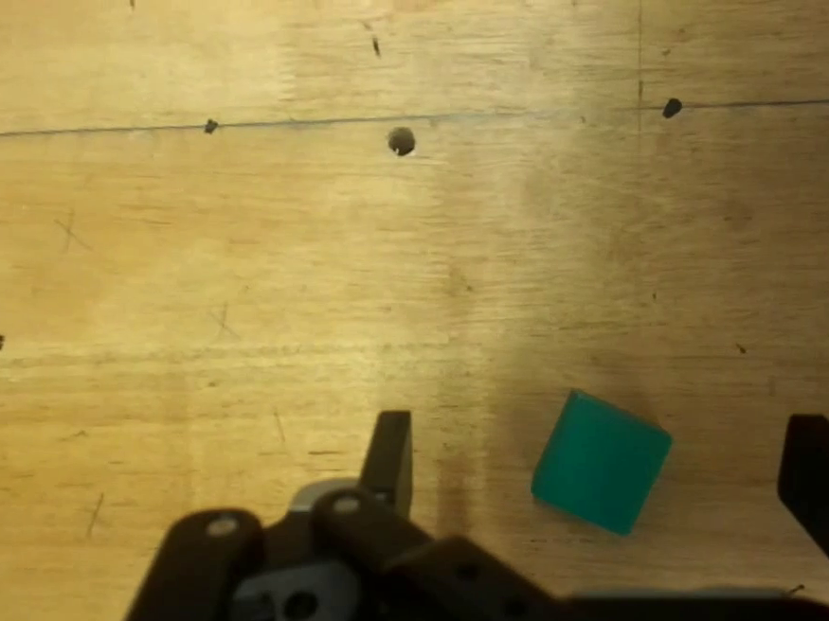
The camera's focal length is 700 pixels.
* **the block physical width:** 3.3 cm
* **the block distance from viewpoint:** 20.8 cm
